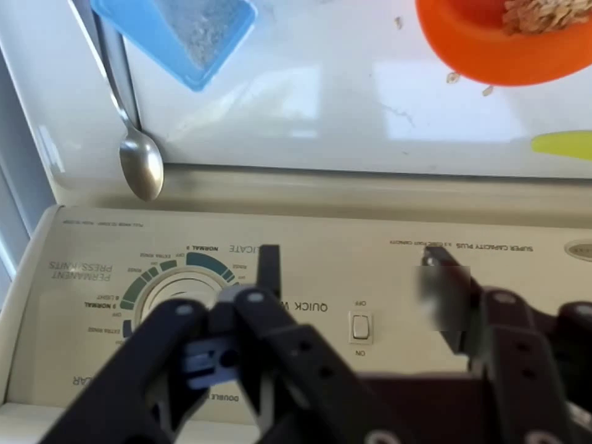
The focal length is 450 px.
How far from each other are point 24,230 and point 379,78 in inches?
14.38

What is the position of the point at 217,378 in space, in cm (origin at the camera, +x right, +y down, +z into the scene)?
(-2.1, 4.1, 11.7)

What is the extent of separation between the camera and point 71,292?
315 millimetres

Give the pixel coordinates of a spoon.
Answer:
(142, 165)

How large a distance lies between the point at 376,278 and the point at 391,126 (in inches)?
4.22

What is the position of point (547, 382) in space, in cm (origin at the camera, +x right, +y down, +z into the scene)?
(4.7, 3.0, 8.8)

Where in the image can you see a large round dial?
(187,290)

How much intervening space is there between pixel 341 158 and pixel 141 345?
0.860ft

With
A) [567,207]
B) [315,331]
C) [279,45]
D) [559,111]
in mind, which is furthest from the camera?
[567,207]

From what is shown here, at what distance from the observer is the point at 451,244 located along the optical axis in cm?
33.0

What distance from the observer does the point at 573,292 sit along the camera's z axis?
12.39 inches

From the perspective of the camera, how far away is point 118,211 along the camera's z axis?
0.34 meters

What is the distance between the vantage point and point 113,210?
1.136ft

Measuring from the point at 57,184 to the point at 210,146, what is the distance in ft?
0.46

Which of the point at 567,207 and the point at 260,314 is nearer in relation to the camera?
the point at 260,314

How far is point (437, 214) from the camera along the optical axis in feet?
1.19

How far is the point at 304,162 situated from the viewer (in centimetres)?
34.5

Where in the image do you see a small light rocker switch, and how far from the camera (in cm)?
(361,327), 30.4 cm

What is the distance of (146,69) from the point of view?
304mm

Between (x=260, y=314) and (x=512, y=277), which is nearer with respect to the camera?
(x=260, y=314)
